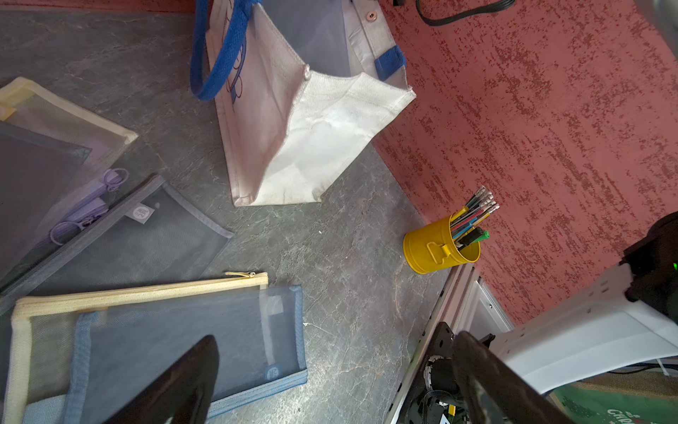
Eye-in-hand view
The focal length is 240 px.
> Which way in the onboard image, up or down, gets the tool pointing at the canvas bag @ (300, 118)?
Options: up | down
up
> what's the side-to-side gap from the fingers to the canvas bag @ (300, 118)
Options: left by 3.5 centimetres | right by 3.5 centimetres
left by 3.5 centimetres
